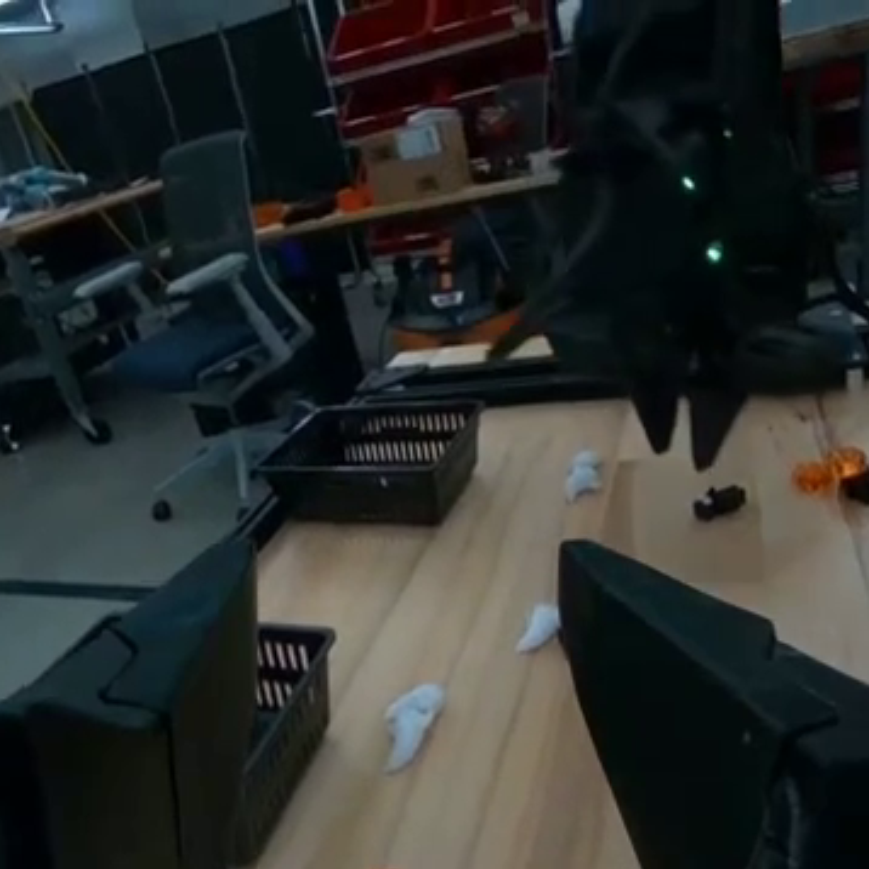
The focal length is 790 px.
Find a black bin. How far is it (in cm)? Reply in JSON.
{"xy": [382, 481], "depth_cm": 55.7}
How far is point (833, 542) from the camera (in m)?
0.44
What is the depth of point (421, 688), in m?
0.41
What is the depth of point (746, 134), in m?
0.37
